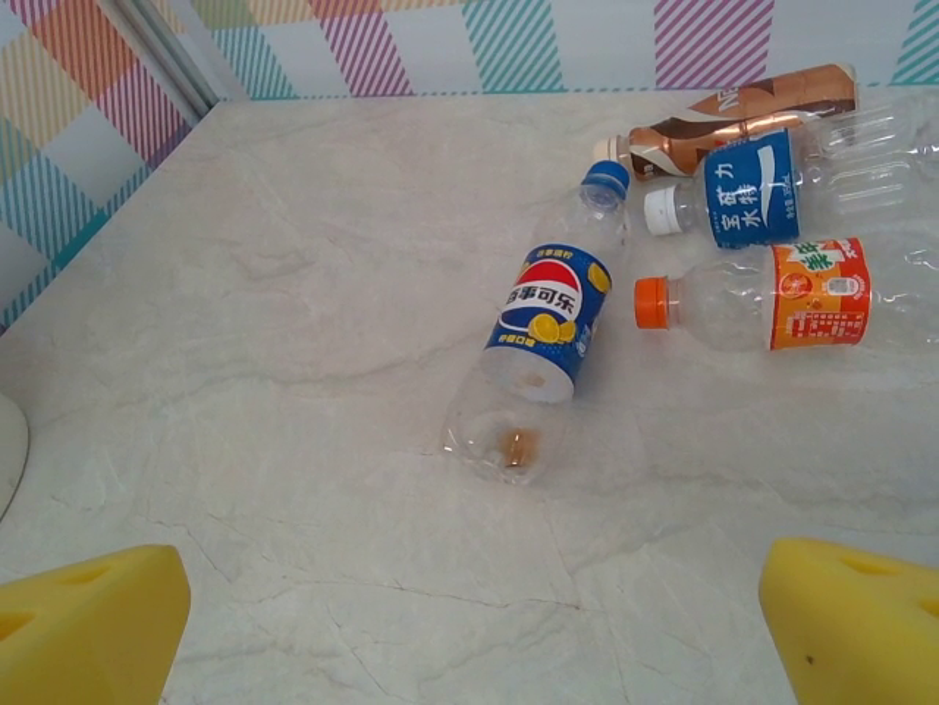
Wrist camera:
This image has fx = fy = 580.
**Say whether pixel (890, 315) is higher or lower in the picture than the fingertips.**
Higher

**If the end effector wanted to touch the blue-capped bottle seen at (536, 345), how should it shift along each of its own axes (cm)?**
Right by 3.7 cm, down by 6.0 cm and forward by 21.2 cm

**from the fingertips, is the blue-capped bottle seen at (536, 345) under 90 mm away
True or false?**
False

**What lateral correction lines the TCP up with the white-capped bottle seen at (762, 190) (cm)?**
Right by 17.1 cm

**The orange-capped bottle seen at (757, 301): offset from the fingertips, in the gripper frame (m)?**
Right by 0.151 m, down by 0.035 m and forward by 0.213 m

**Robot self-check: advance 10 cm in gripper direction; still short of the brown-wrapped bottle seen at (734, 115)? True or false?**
True

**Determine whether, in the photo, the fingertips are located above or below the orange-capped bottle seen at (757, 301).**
Below

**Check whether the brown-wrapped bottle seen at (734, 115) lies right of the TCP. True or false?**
True

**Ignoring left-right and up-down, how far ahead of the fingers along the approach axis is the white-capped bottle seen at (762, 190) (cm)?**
27.4 cm

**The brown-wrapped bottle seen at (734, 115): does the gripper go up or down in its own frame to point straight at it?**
Up

